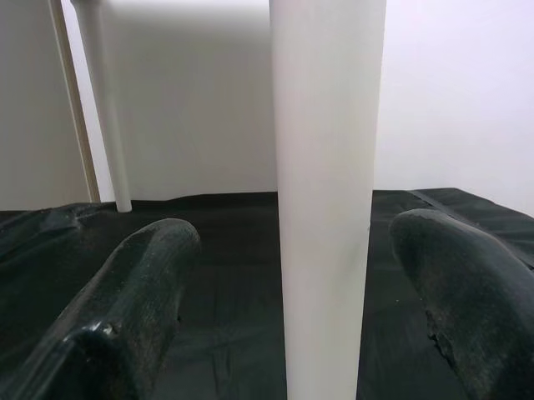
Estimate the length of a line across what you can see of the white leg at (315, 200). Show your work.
True size ~ 3.1 cm
Endpoints: (279, 200), (370, 200)
Size in the image = 370 - 279 = 91 px
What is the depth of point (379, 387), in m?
0.198
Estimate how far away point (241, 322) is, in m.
0.260
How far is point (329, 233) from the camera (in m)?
0.112
